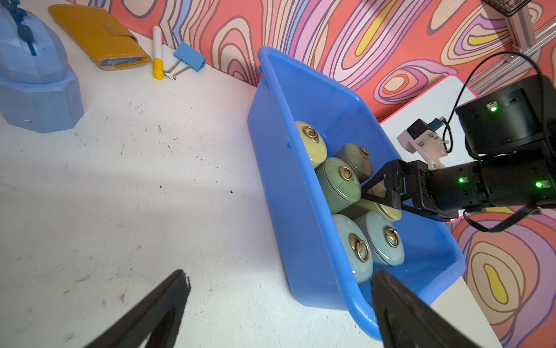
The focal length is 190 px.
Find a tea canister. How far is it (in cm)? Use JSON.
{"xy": [336, 178], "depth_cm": 29.9}
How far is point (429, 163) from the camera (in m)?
0.305
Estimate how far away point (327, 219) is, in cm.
18.4
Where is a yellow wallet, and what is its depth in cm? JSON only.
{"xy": [105, 39], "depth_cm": 28.9}
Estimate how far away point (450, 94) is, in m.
0.605
